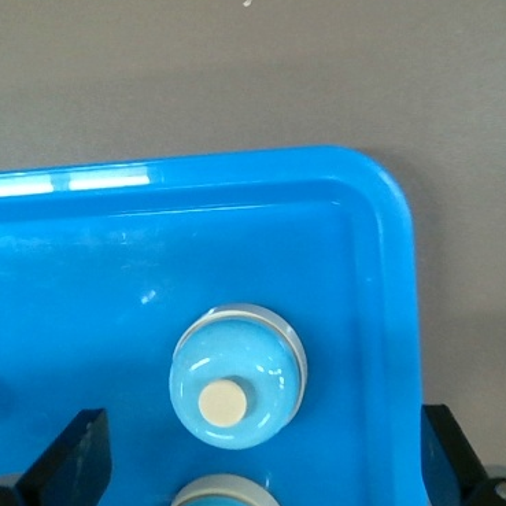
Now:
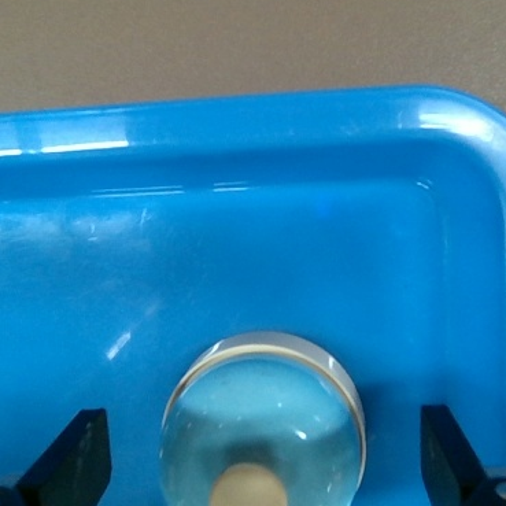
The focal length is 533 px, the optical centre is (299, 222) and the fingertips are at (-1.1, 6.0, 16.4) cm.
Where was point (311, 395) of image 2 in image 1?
[266, 342]
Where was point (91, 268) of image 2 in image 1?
[123, 262]
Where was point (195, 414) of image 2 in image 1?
[192, 354]
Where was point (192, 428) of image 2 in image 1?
[189, 363]
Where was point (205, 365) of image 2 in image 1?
[200, 323]
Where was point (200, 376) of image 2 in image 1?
[197, 330]
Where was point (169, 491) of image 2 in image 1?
[175, 401]
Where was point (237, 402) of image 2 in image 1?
[218, 347]
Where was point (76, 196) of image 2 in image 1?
[114, 215]
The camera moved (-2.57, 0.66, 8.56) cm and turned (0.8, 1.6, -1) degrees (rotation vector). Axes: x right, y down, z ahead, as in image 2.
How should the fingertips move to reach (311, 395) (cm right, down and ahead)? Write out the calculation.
Same point in image 1: (266, 342)
Lens distortion: small
With the camera's turn undone = (266, 342) rotated by (-0.8, -1.6, 1) degrees = (249, 349)
Shift in x = 249 - 311 = -62 px
Pixels from centre = 249 - 299 = -50 px
Depth = (focal length · move right - pixels from centre · move ahead) / shift = (533 · (-2.57) - (-50) · 8.56) / (-62) = (-1369.81 - (-428)) / (-62) = -941.81 / (-62) = 15.2 cm
Right of the camera = (x - centre x) · depth / focal length = (311 - 299) · 15.2 / 533 = 0.3 cm
Down from the camera = (y - centre y) · depth / focal length = (395 - 222) · 15.2 / 533 = 4.9 cm
From the fingertips = (right, down, depth) - fingertips = (0.3, 4.9, 15.2) - (-1.1, 6.0, 16.4) = (1.4, -1.1, -1.2) cm
Between the fingers? maybe
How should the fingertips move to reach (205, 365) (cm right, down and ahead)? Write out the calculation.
Same point in image 1: (200, 323)
Lens distortion: small
With the camera's turn undone = (200, 323) rotated by (-0.8, -1.6, 1) degrees = (182, 329)
Shift in y = 329 - 365 = -36 px
Pixels from centre = 329 - 222 = 107 px
Depth = (focal length · move down - pixels from centre · move ahead) / shift = (533 · 0.66 - 107 · 8.56) / (-36) = (351.78 - 915.92) / (-36) = -564.14 / (-36) = 15.7 cm
Right of the camera = (x - centre x) · depth / focal length = (205 - 299) · 15.7 / 533 = -2.8 cm
Down from the camera = (y - centre y) · depth / focal length = (365 - 222) · 15.7 / 533 = 4.2 cm
From the fingertips = (right, down, depth) - fingertips = (-2.8, 4.2, 15.7) - (-1.1, 6.0, 16.4) = (-1.7, -1.8, -0.7) cm
Between the fingers? no
